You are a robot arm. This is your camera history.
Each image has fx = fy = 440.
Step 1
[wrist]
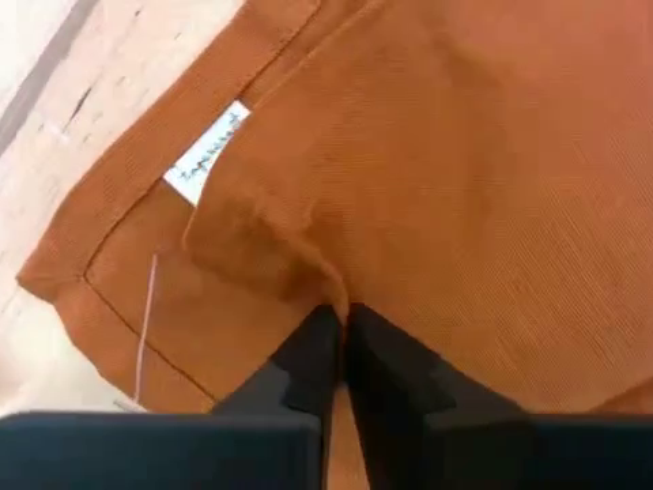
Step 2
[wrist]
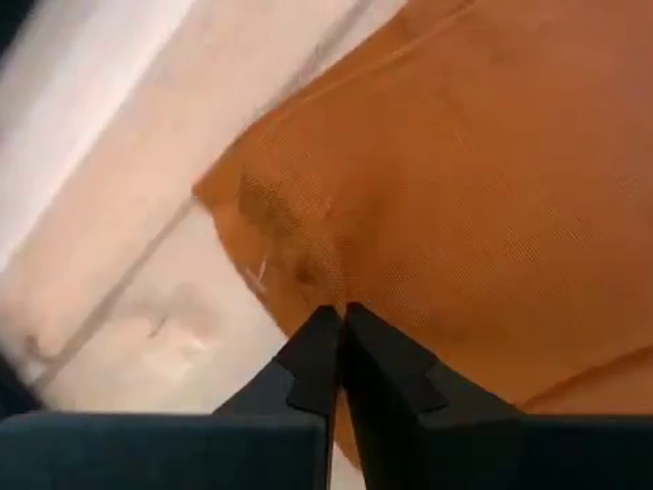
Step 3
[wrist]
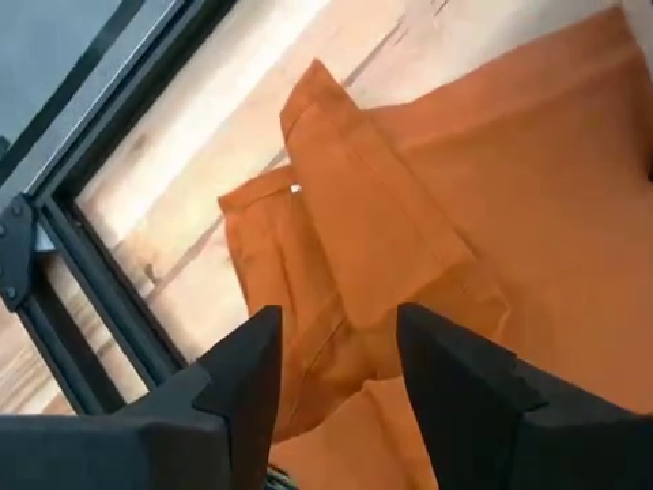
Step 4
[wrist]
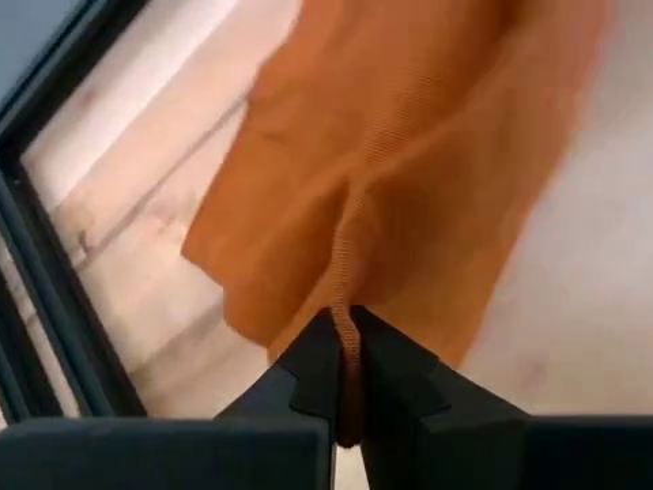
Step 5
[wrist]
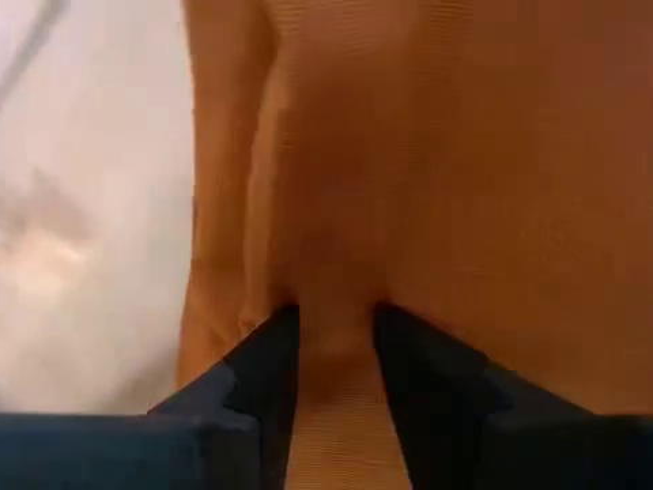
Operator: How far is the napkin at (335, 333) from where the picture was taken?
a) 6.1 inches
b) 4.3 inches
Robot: b) 4.3 inches
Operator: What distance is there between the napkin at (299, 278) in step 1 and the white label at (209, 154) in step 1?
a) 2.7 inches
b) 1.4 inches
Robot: b) 1.4 inches
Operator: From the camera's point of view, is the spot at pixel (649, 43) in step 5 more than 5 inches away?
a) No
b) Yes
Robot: a) No
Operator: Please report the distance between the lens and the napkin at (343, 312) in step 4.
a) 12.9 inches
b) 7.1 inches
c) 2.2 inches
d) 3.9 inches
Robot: d) 3.9 inches
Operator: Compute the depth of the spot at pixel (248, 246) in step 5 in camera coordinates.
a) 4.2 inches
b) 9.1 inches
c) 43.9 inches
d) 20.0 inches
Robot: a) 4.2 inches
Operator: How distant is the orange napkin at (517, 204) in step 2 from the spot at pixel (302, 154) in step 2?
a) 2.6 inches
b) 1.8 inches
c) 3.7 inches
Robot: a) 2.6 inches
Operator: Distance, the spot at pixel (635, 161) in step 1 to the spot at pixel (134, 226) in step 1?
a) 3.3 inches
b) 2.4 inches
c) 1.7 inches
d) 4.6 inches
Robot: d) 4.6 inches
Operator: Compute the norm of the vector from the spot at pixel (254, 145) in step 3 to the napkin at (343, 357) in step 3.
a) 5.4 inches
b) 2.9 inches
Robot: a) 5.4 inches
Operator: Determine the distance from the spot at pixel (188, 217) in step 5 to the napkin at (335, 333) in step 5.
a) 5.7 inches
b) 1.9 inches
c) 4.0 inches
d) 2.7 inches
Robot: b) 1.9 inches
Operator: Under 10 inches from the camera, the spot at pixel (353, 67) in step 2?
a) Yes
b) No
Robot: a) Yes
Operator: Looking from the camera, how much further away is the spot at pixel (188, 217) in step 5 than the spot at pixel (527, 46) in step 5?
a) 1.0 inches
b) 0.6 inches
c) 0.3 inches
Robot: a) 1.0 inches
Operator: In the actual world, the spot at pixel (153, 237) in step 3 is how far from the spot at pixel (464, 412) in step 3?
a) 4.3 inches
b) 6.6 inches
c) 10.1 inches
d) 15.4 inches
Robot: c) 10.1 inches
